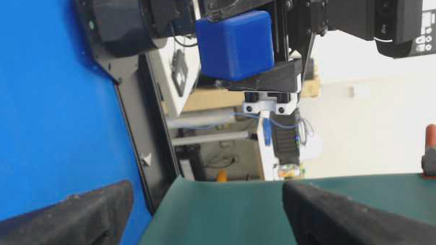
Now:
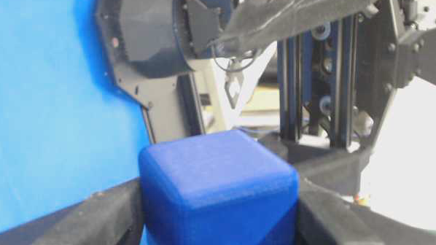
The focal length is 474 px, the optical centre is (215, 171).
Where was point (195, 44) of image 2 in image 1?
[156, 26]
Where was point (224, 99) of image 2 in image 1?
[173, 87]
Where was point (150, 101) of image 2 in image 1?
[120, 77]
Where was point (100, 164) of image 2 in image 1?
[85, 127]
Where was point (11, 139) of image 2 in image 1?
[20, 98]
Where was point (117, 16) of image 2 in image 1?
[91, 3]
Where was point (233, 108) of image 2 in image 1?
[181, 96]
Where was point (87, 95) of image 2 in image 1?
[71, 68]
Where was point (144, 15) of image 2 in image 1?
[114, 2]
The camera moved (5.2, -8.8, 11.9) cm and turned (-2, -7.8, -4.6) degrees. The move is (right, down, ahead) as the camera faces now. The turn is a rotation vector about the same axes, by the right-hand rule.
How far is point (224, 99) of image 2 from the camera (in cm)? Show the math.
Same point in image 1: (173, 87)
Lens distortion: small
With the camera's turn undone = (173, 87) rotated by (2, 7.8, 4.6) degrees = (245, 69)
Disparity in y = 69 - 99 = -30 px
Pixels from centre = 69 - 171 = -102 px
Depth = (focal length × move down - pixels from centre × move ahead) / disparity = (474 × (-8.8) - (-102) × 11.9) / (-30) = (-4171.2 - (-1213.8)) / (-30) = -2957.4 / (-30) = 98.6 cm
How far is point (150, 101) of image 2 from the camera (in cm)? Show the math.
Same point in image 1: (120, 77)
Lens distortion: small
With the camera's turn undone = (120, 77) rotated by (2, 7.8, 4.6) degrees = (194, 57)
Disparity in x = 194 - 150 = 44 px
Pixels from centre = 194 - 215 = -21 px
Depth = (focal length × move right - pixels from centre × move ahead) / disparity = (474 × 5.2 - (-21) × 11.9) / 44 = (2464.8 - (-249.9)) / 44 = 2714.7 / 44 = 61.7 cm
